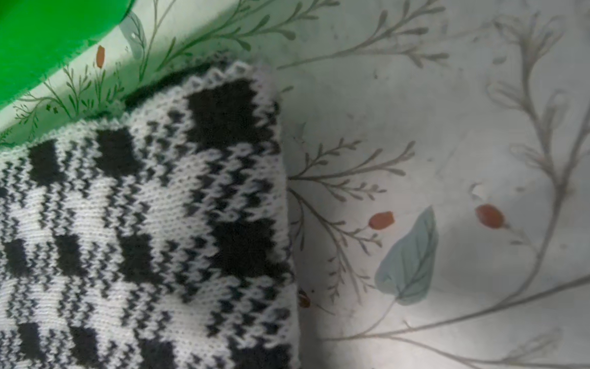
> how much farther is the surface at (379, 191) compared to the surface at (181, 234)
I need it in m. Format: JSON
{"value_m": 0.027}
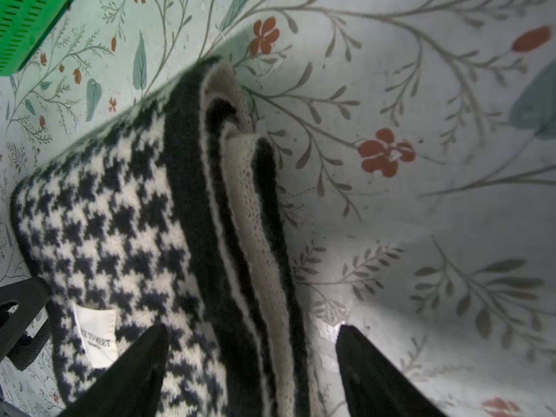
> how much farther is the surface at (83, 315) compared to the surface at (340, 148)
I need it in m. Format: JSON
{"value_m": 0.039}
